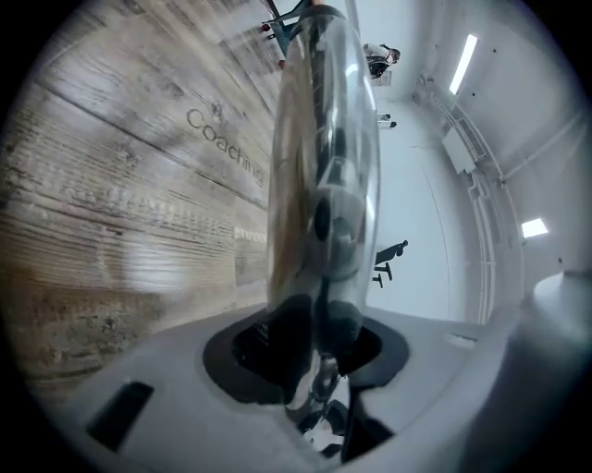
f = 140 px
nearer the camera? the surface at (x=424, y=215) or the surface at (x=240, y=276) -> surface at (x=240, y=276)
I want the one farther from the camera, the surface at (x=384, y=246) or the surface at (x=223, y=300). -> surface at (x=384, y=246)
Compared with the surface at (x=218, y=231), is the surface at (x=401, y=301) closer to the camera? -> No.
